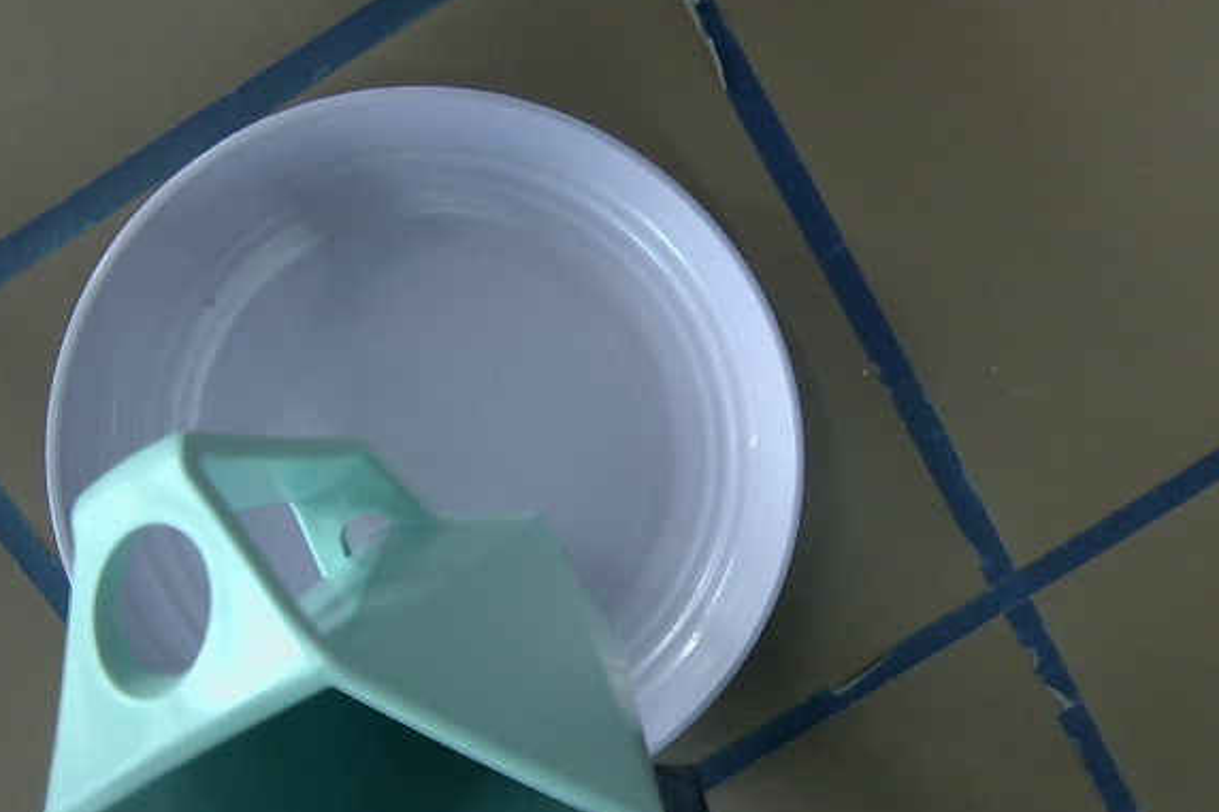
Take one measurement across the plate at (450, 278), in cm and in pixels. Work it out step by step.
Physical size ≈ 19.2 cm
Opposite edges: (96, 269), (801, 492)
Size in pixels = √((801 - 96)² + (492 - 269)²) = 739 px
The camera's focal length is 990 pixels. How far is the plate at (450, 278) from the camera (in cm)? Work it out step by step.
Distance from the camera = focal length × physical size / size in pixels = 990 × 19.2 / 739 = 25.7 cm
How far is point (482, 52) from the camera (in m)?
0.267
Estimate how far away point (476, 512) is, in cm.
29.0
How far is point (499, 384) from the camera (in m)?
0.283
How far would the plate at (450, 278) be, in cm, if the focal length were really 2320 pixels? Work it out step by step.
Distance from the camera = focal length × physical size / size in pixels = 2320 × 19.2 / 739 = 60.3 cm
